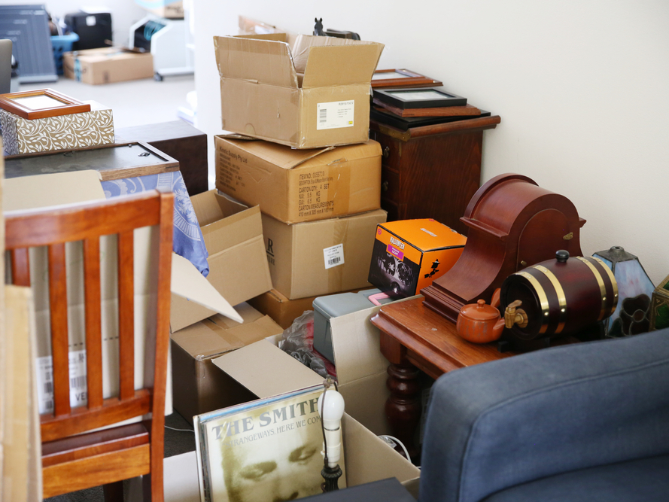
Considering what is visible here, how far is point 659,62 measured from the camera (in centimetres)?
162

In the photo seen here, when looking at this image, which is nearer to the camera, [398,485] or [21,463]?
[21,463]

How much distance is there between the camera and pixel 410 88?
218cm

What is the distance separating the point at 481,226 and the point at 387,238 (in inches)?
14.5

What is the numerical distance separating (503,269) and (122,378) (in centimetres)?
90

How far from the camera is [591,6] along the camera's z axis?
175cm

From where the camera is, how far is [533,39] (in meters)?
1.92

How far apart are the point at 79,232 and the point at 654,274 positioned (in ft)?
4.84

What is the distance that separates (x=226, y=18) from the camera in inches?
146

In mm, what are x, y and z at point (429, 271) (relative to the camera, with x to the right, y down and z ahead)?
(256, 55, 1748)

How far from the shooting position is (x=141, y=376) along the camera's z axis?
43.1 inches

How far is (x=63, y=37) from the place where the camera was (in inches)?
262

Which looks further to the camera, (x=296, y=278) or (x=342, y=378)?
(x=296, y=278)

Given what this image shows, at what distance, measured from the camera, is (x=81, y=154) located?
185cm

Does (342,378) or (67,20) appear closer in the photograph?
(342,378)

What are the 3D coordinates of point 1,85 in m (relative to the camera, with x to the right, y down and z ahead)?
(-1.30, -0.65, 2.53)

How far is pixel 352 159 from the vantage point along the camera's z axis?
203 centimetres

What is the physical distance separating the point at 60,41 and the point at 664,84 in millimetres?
6438

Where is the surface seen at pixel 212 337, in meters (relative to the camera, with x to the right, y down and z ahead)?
(-0.38, 0.27, 2.00)

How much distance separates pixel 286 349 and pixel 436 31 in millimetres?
1223

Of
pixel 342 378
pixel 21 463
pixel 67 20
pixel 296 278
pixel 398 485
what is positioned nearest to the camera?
pixel 21 463

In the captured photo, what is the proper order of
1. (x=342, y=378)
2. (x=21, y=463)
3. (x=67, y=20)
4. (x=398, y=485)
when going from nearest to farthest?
(x=21, y=463) → (x=398, y=485) → (x=342, y=378) → (x=67, y=20)

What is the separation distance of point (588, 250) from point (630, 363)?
2.63ft
